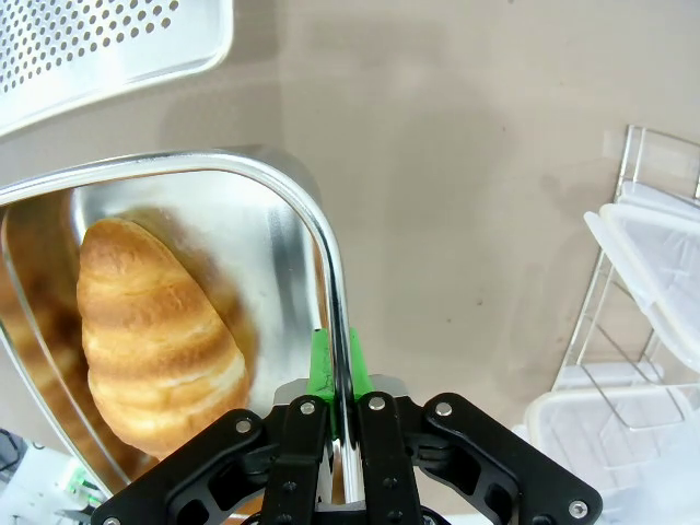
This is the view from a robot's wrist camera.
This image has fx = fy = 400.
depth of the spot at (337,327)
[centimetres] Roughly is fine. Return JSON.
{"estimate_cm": 12}
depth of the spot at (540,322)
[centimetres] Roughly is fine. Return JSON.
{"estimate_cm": 29}
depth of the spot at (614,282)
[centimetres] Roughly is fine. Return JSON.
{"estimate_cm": 27}
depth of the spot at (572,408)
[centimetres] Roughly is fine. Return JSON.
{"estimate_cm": 27}
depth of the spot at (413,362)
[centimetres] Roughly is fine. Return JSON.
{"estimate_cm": 31}
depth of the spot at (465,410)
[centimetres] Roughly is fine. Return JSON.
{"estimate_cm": 10}
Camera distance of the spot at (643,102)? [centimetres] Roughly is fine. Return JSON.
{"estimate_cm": 21}
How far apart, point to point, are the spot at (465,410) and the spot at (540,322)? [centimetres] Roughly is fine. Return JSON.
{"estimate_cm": 22}
